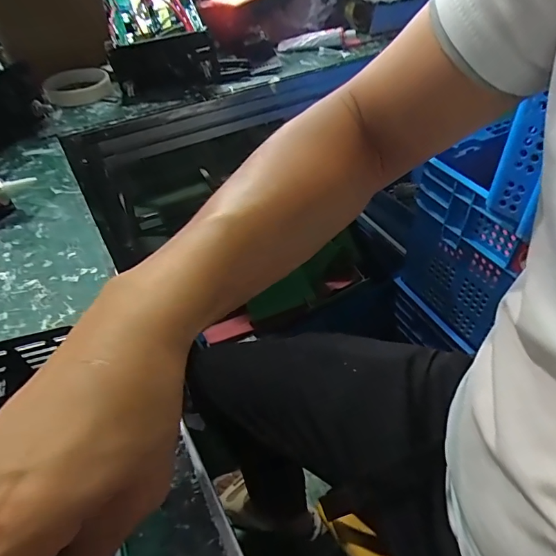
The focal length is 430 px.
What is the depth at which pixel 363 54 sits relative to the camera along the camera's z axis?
26.04 inches

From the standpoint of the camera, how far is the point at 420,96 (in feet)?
0.912

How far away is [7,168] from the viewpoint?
0.456m

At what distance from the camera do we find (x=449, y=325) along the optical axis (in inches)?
32.56

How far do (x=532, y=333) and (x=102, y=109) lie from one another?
0.531 m

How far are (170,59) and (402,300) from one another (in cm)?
64.4

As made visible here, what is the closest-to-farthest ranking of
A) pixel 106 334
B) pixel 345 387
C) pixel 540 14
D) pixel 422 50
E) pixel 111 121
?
pixel 106 334 < pixel 540 14 < pixel 422 50 < pixel 345 387 < pixel 111 121

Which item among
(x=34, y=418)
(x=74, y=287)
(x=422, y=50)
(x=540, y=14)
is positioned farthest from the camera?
(x=74, y=287)

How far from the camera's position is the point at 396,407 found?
0.444 meters

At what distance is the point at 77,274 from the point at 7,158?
0.716ft

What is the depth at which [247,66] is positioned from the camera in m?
0.613

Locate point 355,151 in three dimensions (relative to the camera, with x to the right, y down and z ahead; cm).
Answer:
(5.1, -8.4, 28.5)

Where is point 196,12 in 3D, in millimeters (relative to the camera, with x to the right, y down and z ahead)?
(-116, -374, 607)

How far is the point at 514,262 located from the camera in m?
0.634

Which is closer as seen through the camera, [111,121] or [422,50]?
[422,50]

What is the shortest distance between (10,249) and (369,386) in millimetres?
371

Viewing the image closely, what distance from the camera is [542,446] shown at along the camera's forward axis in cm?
24.3

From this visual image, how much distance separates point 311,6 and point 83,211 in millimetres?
515

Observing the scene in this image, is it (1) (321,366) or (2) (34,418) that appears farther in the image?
(1) (321,366)

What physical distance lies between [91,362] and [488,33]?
25.4cm

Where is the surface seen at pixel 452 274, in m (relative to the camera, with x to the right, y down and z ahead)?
(0.316, -0.007, 0.777)

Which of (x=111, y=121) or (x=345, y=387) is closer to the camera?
(x=345, y=387)

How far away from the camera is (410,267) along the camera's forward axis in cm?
93.3
